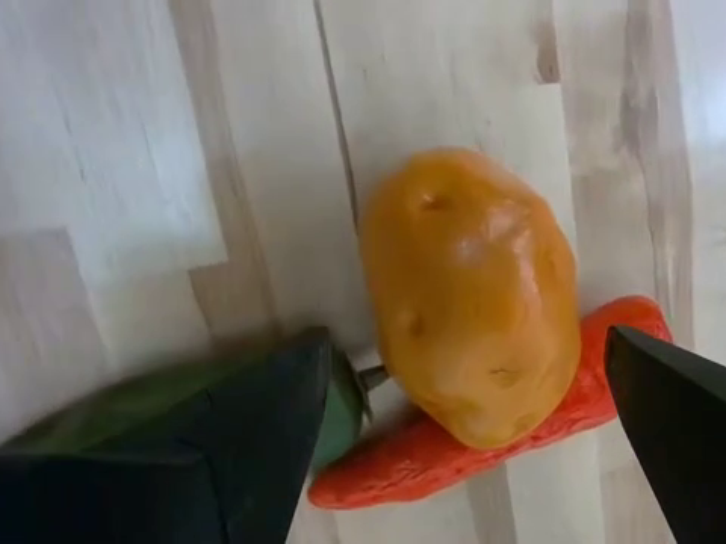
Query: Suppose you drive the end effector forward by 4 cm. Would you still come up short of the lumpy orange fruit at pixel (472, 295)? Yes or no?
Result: No.
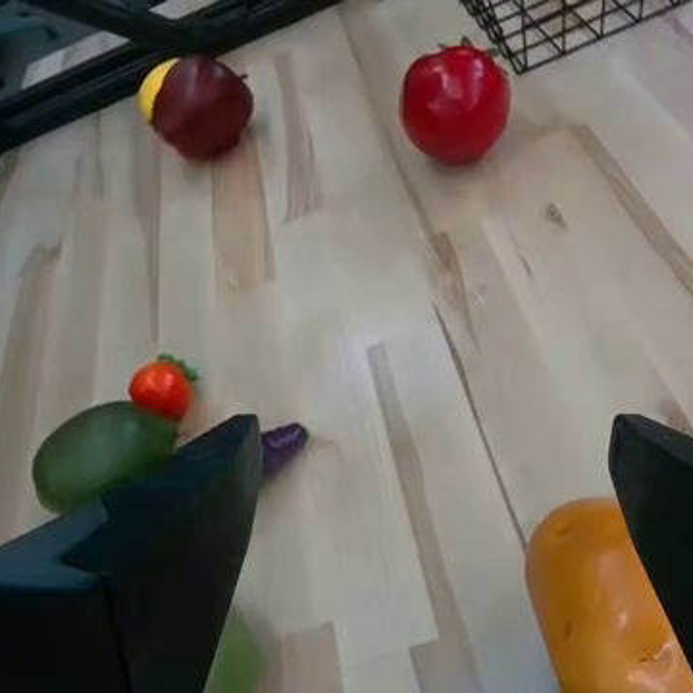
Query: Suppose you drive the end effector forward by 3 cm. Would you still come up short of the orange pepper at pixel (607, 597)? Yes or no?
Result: Yes.
